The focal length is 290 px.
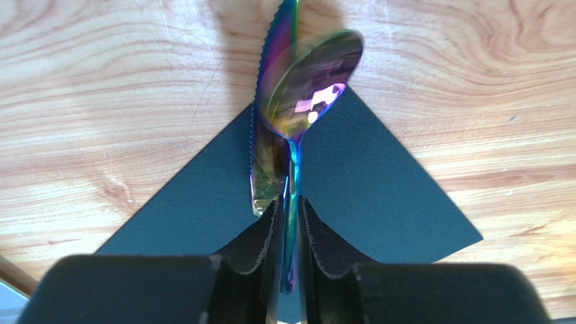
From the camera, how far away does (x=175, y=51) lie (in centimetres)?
11.3

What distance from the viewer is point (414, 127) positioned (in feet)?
0.478

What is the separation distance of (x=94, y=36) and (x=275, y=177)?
9.5cm

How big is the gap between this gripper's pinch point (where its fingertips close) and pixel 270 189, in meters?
0.015

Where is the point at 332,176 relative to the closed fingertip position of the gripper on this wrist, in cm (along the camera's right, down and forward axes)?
(2.4, -1.2, 1.5)

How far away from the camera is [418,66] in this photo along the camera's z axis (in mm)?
125

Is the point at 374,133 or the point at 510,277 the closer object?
the point at 510,277

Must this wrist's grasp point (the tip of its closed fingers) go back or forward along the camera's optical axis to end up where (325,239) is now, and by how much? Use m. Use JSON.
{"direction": "back", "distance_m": 0.061}

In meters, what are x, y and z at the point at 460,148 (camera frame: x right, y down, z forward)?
(0.091, -0.009, 0.157)

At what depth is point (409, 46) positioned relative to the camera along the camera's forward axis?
11.9 centimetres

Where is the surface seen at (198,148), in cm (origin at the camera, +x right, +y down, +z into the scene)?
(-4.7, -0.8, 14.4)

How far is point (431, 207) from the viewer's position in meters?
0.189

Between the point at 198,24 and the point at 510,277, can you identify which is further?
the point at 198,24

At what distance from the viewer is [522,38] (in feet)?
0.392

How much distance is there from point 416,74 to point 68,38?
0.139 m

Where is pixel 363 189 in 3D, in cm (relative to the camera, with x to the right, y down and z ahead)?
(4.2, 1.5, 17.3)

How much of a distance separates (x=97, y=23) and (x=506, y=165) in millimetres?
212

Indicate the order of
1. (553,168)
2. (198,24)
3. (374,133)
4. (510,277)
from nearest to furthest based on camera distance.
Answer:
1. (510,277)
2. (198,24)
3. (374,133)
4. (553,168)

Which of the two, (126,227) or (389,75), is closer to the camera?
(389,75)

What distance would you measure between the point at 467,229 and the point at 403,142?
0.106 metres

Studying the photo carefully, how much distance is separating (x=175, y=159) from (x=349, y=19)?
0.104 meters

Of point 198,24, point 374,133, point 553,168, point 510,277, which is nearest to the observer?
point 510,277

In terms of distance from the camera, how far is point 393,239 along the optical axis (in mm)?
210

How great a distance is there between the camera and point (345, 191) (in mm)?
173

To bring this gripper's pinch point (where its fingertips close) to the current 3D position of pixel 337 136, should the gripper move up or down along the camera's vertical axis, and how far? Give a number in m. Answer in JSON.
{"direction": "up", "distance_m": 0.032}

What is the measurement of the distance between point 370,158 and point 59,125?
150 millimetres

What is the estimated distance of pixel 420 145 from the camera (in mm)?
154
